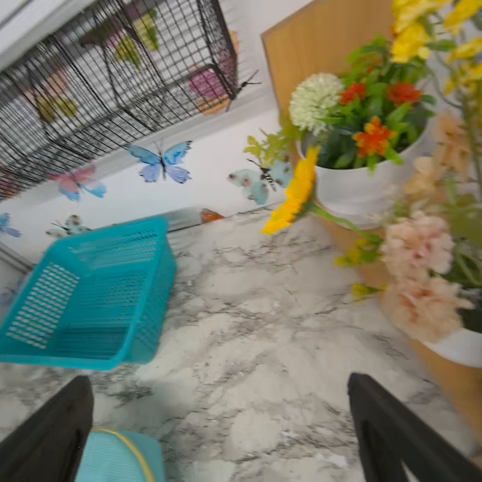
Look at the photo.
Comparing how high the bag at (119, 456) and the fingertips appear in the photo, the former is lower.
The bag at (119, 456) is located 28 centimeters from the end effector's fingertips.
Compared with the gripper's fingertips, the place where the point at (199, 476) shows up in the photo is lower.
